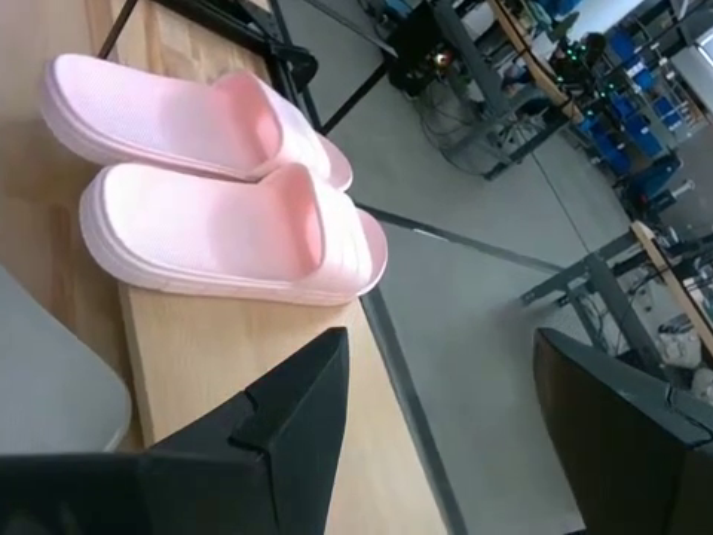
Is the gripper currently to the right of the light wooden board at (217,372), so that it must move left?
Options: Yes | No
Yes
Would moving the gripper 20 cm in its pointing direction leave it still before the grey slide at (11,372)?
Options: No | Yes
No
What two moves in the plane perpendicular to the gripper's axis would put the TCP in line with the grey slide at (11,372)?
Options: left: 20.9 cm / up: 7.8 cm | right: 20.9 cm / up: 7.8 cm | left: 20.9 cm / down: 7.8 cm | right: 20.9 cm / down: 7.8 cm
left: 20.9 cm / down: 7.8 cm
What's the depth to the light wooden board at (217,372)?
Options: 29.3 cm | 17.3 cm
29.3 cm
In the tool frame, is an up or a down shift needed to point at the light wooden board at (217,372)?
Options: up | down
down
